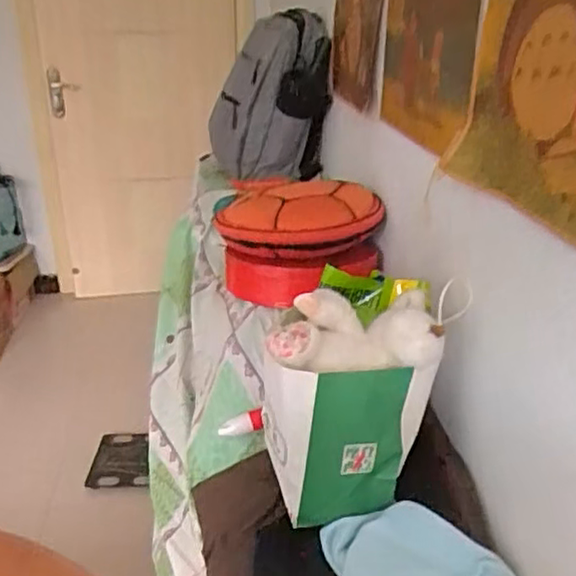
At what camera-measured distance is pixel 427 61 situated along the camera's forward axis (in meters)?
1.075

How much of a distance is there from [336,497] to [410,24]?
2.327 ft

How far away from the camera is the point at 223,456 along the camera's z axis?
3.332ft

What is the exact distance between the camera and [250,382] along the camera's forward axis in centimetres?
104.0

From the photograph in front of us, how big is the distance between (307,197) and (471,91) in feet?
1.687

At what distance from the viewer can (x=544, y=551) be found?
66.3 centimetres

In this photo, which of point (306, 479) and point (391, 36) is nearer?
point (306, 479)

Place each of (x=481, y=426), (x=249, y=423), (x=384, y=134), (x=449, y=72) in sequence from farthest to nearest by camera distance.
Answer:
(x=384, y=134)
(x=449, y=72)
(x=249, y=423)
(x=481, y=426)

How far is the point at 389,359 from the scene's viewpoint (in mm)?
761

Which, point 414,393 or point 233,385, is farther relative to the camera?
point 233,385

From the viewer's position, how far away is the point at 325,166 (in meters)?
1.684

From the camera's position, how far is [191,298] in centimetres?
141.0

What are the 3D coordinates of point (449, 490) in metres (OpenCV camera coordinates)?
(0.216, 0.270, 0.841)

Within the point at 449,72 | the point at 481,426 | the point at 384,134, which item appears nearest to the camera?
the point at 481,426

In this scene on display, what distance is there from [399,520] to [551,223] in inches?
15.72

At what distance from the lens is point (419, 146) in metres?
1.230

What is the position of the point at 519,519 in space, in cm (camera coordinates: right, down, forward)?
(25.6, 25.7, 69.5)

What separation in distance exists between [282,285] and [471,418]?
45.6 centimetres

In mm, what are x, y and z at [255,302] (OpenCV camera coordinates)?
(-58, 26, 1155)

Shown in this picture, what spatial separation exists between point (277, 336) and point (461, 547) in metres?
0.322

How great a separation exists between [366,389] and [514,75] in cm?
36.6

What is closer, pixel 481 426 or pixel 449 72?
pixel 481 426

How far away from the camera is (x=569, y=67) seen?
1.760 ft
